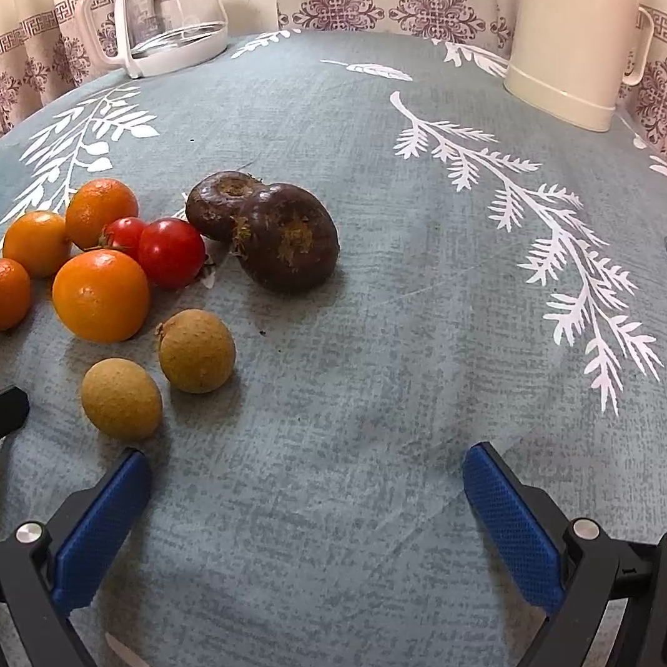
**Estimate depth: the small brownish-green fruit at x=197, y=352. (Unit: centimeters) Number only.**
11.6

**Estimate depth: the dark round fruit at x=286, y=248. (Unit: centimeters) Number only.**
13.7

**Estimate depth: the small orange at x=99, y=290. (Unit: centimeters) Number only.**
12.5

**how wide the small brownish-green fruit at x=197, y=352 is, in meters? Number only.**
0.025

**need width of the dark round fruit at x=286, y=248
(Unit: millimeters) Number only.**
43

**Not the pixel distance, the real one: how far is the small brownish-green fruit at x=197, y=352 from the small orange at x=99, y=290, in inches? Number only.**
1.9

